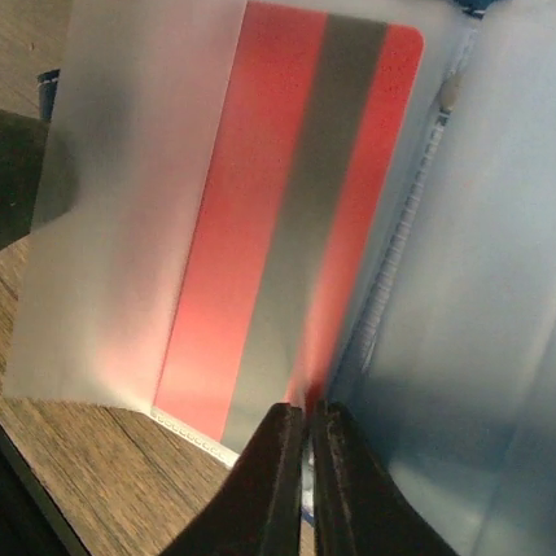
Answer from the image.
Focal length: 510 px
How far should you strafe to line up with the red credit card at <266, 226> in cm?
0.8 cm left

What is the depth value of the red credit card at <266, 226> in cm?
9.4 cm

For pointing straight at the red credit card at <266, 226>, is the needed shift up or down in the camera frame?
up

